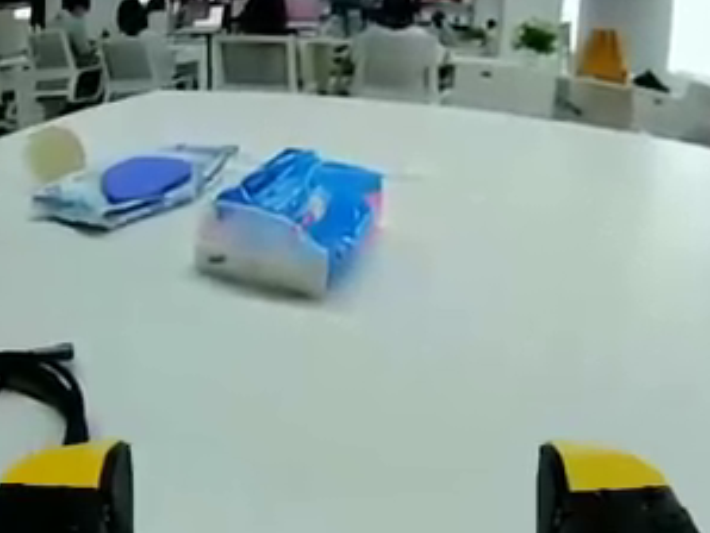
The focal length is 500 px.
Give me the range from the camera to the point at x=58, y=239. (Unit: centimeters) About 38.5 centimeters from the camera.
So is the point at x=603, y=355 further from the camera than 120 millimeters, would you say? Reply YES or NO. YES.
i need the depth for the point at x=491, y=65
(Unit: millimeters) Looks like 2989 millimeters.
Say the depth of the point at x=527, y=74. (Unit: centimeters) Somewhere near 295.0 centimeters.
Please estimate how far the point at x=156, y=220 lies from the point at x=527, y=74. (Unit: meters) Somewhere around 3.073 meters.
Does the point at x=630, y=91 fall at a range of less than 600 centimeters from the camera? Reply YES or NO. YES.
